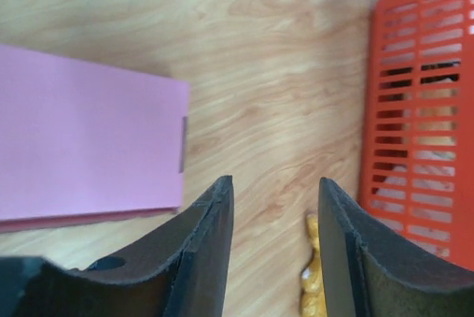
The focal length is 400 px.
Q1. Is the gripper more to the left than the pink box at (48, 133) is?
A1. No.

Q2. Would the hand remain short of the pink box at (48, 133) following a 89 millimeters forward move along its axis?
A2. No.

